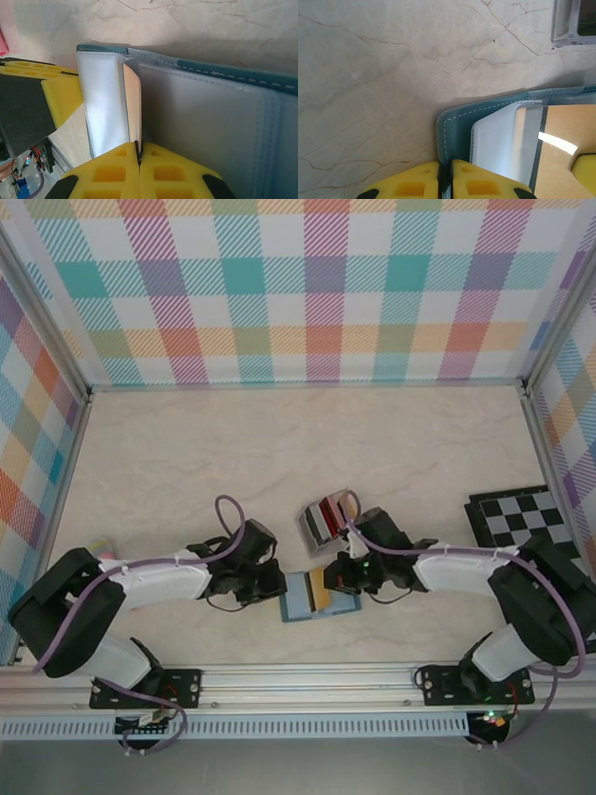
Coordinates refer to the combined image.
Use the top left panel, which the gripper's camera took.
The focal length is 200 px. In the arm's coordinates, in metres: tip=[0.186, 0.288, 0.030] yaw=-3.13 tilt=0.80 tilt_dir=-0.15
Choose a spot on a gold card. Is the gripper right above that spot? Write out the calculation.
Gold card: at (133, 104)
Going straight down, the gripper lands at: (164, 137)
Error right in the picture ≈ -0.019 m
Error up in the picture ≈ 0.014 m
Picture right, in the arm's axes = (cos(yaw), sin(yaw)) = (cos(-3.13), sin(-3.13)) = (-1.000, -0.012)
Picture up, in the arm's axes = (-sin(yaw), cos(yaw)) = (0.012, -1.000)
Move = error right × picture right + error up × picture up = -0.019 × (-1.000, -0.012) + 0.014 × (0.012, -1.000) = (0.019, -0.014) m
Goal = tip + move = (0.186, 0.288) + (0.019, -0.014) = (0.205, 0.274) m
Distance to move = √(0.019² + (-0.014)²) = 0.024 m
Lined up (within 0.02 m)? 0.024 ≥ 0.02, so no
